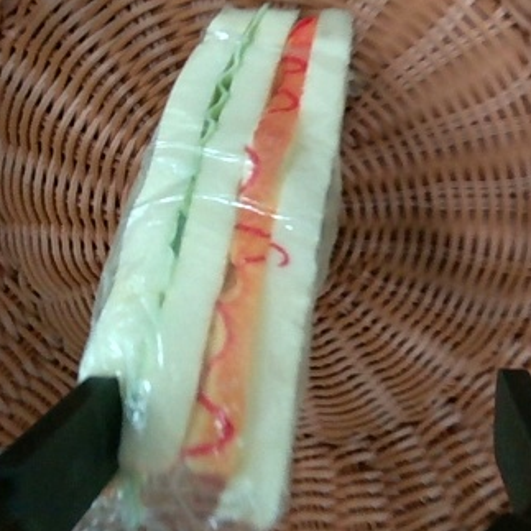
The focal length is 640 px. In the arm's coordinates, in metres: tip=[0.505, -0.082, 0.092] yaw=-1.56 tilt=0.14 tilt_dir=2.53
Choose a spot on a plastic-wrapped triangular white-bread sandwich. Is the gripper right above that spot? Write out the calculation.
Plastic-wrapped triangular white-bread sandwich: at (234, 280)
Spot straight below the gripper: (313, 378)
Error right in the image: about -0.017 m
Error up in the image: about 0.030 m
Image right, in the arm's axes = (cos(yaw), sin(yaw)) = (cos(-1.56), sin(-1.56)) = (0.011, -1.000)
Image up, in the arm's axes = (-sin(yaw), cos(yaw)) = (1.000, 0.011)
Move = error right * image right + error up * image up = -0.017 * (0.011, -1.000) + 0.030 * (1.000, 0.011) = (0.030, 0.017) m
New position = tip + move = (0.505, -0.082) + (0.030, 0.017) = (0.535, -0.065) m
Length of the move = sqrt(0.030^2 + 0.017^2) = 0.034 m
Lined up (within 0.02 m)? 0.034 >= 0.02, so no
